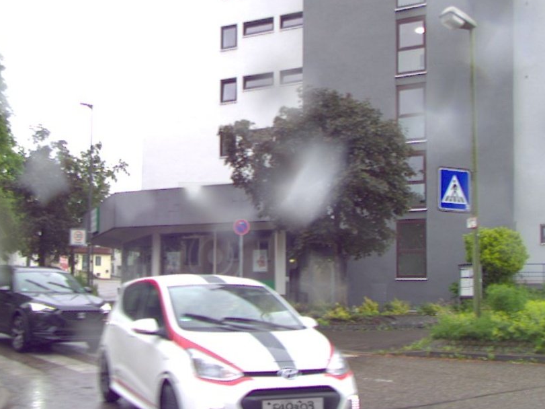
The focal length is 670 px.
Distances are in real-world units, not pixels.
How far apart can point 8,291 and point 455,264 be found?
1986 centimetres

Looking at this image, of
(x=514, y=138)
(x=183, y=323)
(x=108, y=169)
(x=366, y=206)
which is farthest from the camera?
(x=108, y=169)

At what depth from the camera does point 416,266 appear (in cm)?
3150

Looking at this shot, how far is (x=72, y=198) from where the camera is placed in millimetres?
40367

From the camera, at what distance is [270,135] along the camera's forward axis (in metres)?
19.3

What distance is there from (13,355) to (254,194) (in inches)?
455

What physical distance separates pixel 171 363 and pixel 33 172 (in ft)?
99.0

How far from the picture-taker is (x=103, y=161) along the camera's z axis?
45346 mm

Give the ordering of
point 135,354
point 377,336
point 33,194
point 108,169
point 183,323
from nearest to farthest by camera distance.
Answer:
point 135,354, point 183,323, point 377,336, point 33,194, point 108,169

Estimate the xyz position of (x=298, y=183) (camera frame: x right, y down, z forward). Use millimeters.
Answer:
(651, -555, 19152)

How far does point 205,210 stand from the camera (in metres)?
25.8

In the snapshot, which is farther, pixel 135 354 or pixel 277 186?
pixel 277 186

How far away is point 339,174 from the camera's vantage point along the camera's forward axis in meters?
19.2

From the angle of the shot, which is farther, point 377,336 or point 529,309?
point 377,336

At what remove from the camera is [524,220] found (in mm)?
28038

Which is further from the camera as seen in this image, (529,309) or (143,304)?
(529,309)

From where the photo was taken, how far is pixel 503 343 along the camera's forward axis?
13.2 metres

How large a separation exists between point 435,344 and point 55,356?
701cm

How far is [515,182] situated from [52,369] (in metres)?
22.2

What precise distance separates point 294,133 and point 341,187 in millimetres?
2300

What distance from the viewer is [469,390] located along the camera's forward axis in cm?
886

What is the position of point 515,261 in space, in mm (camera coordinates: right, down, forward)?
(8184, 1940, 24618)

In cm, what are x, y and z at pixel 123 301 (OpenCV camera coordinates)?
(-175, 109, 766)
